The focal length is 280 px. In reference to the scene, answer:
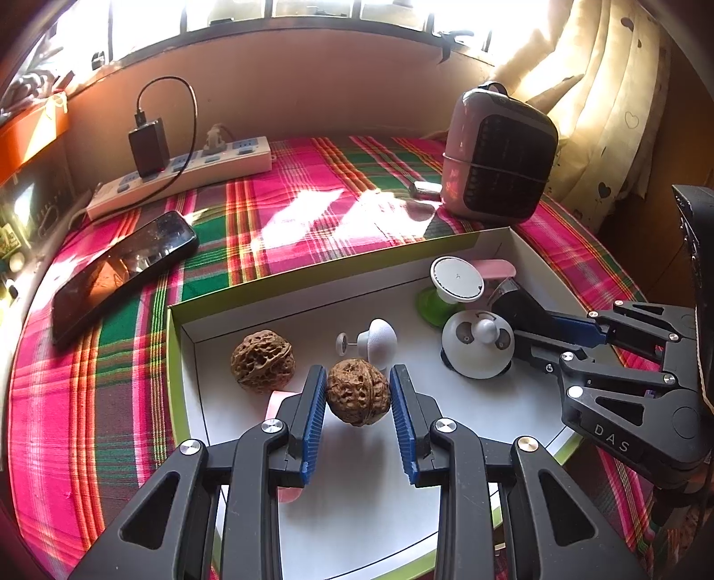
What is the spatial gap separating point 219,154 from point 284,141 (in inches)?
5.03

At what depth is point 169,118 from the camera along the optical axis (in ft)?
0.95

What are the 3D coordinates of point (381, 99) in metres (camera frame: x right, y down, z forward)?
(0.043, -0.356, 0.384)

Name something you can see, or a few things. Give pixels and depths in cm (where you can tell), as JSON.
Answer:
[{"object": "walnut", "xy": [358, 391], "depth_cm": 10.3}, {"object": "plaid tablecloth", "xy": [112, 402]}, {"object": "dark smartphone", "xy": [121, 272], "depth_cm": 15.7}, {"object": "box", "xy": [451, 243], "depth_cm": 17.6}, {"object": "white power strip", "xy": [183, 176], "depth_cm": 24.3}, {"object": "black charger", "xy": [148, 146], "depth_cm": 21.0}]

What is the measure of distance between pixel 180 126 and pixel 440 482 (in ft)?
1.70

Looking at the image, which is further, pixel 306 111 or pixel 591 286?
pixel 306 111

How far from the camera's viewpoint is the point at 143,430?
0.10 metres

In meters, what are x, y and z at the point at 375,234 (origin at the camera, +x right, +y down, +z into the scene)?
(0.015, -0.057, 0.221)

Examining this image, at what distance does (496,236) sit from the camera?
192 mm

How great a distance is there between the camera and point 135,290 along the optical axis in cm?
16.0

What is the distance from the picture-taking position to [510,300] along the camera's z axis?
0.15m

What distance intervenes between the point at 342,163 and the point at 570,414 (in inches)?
13.42

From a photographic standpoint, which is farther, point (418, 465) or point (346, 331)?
point (346, 331)

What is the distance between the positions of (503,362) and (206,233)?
0.794ft

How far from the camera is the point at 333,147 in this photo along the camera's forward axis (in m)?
0.35

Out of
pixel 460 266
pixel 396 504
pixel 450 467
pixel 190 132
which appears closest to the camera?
pixel 450 467

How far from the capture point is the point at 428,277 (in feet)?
0.63

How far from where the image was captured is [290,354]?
12.7 centimetres
